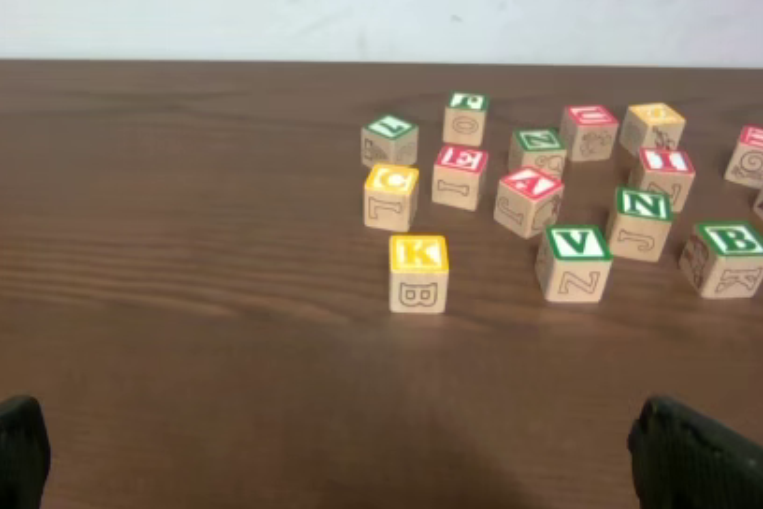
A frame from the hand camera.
Measure the width of the green-faced cube at 642,214 from the image. I need it in cm. Round it. Say it as you would aloud. Three centimetres
